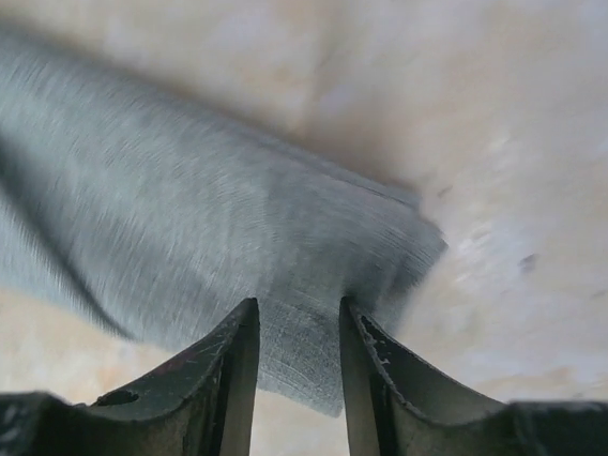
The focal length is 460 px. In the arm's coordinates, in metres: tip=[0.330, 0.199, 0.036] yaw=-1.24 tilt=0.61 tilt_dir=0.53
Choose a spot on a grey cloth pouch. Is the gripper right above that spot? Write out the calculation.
Grey cloth pouch: pixel (130, 207)
Where the gripper would land: (301, 301)
Error right in the image ≈ -0.059 m
Error up in the image ≈ 0.029 m
Image right, in the arm's axes = (cos(yaw), sin(yaw)) = (cos(-1.24), sin(-1.24)) = (0.325, -0.946)
Image up, in the arm's axes = (-sin(yaw), cos(yaw)) = (0.946, 0.325)
Move = error right × image right + error up × image up = -0.059 × (0.325, -0.946) + 0.029 × (0.946, 0.325) = (0.008, 0.065) m
Goal = tip + move = (0.330, 0.199) + (0.008, 0.065) = (0.338, 0.264) m
Length of the move = √(0.008² + 0.065²) = 0.065 m
Lined up (within 0.02 m)? 0.065 ≥ 0.02, so no
